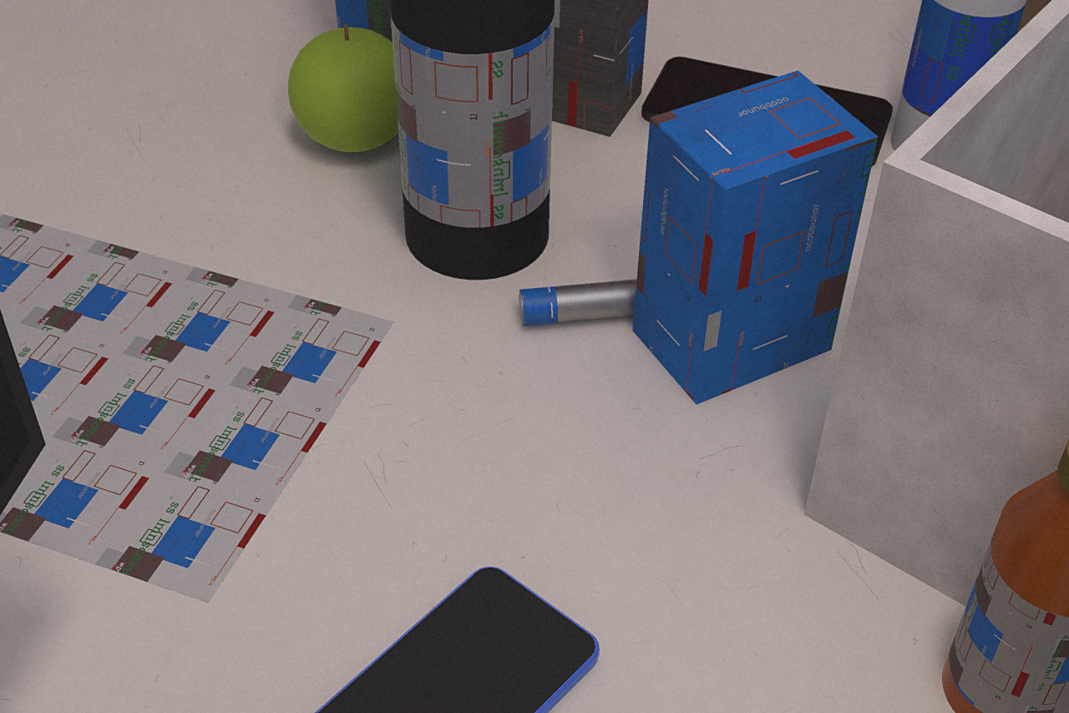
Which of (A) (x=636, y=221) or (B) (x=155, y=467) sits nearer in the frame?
(B) (x=155, y=467)

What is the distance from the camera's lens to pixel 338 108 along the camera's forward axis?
887mm

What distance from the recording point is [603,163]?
36.69 inches

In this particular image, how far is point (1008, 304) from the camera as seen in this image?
57.0 cm

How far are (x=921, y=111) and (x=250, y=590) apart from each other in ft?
1.69

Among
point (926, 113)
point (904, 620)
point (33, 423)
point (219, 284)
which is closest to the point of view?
point (33, 423)

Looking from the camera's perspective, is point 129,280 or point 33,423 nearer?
point 33,423

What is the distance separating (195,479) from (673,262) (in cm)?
27.0

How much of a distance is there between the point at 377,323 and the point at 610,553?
0.21 metres

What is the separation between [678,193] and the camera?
2.348ft

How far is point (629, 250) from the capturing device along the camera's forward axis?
0.87 m

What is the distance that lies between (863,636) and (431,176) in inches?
13.40

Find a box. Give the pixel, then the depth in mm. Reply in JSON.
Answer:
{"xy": [748, 231], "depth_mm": 704}

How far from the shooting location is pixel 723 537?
28.08 inches

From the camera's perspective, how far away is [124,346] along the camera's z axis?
0.80 m

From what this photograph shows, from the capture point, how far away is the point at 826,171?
70.4 cm

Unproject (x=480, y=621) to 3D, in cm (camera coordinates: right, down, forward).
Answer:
(-2.5, 12.3, 66.6)

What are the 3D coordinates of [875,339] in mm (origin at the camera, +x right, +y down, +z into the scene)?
(149, -7, 626)
